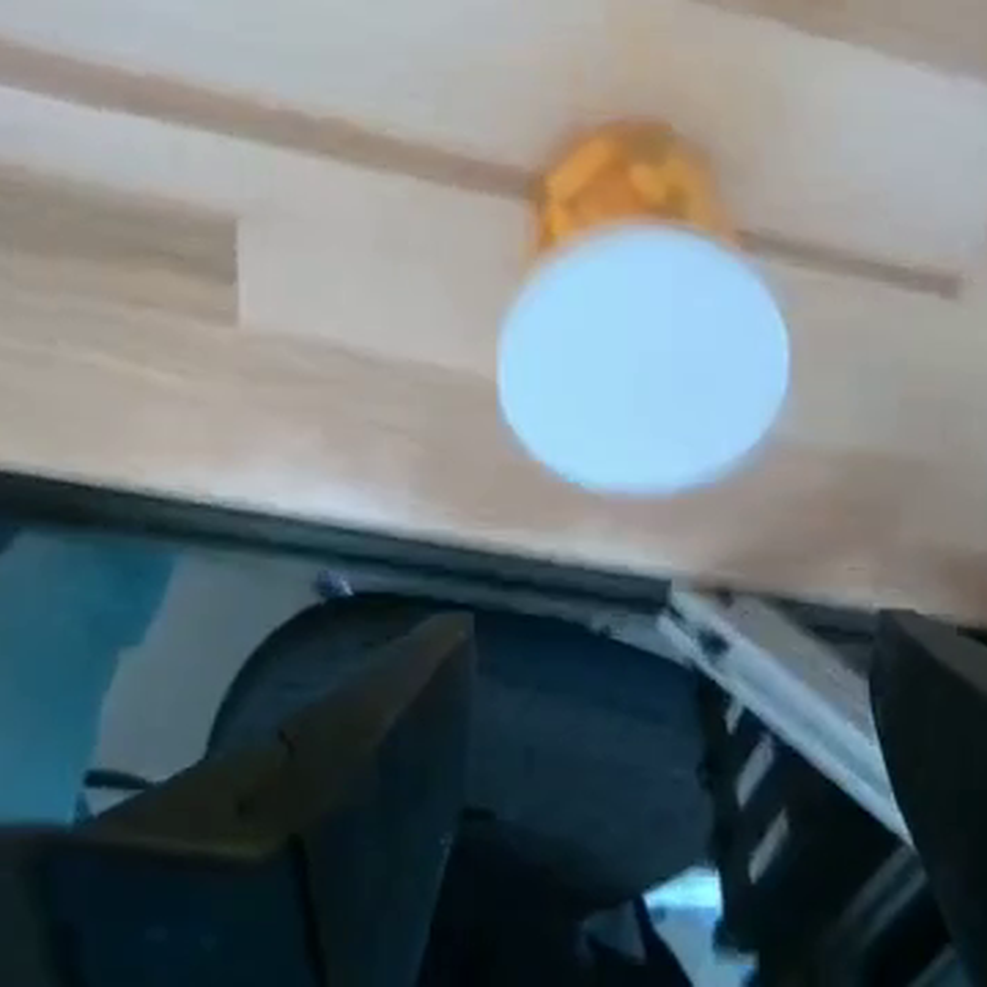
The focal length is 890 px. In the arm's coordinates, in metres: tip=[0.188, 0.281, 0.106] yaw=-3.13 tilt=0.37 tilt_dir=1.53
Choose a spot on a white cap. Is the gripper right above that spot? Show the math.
White cap: pixel (642, 344)
Going straight down, the gripper lands at: (665, 436)
Error right in the image ≈ -0.004 m
Error up in the image ≈ 0.015 m
Image right, in the arm's axes = (cos(yaw), sin(yaw)) = (cos(-3.13), sin(-3.13)) = (-1.000, -0.012)
Image up, in the arm's axes = (-sin(yaw), cos(yaw)) = (0.012, -1.000)
Move = error right × image right + error up × image up = -0.004 × (-1.000, -0.012) + 0.015 × (0.012, -1.000) = (0.004, -0.015) m
Goal = tip + move = (0.188, 0.281) + (0.004, -0.015) = (0.192, 0.266) m
Distance to move = √(0.004² + (-0.015)²) = 0.016 m
Lined up (within 0.02 m)? 0.016 < 0.02, so yes
